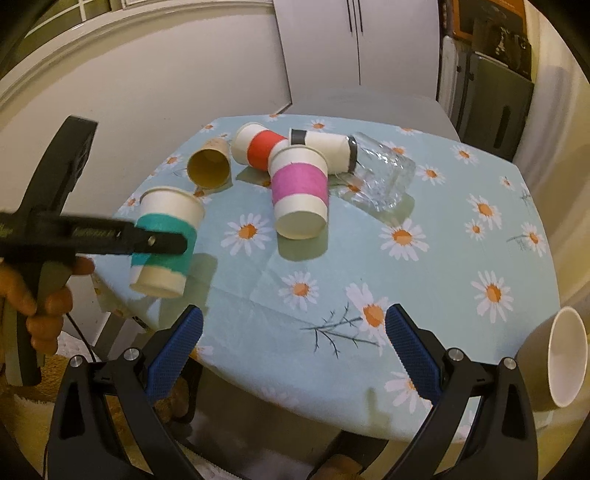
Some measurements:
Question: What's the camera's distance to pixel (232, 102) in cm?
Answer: 97.1 cm.

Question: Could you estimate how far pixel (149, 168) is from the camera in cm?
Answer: 68.9 cm.

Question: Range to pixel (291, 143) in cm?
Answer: 26.7 cm.

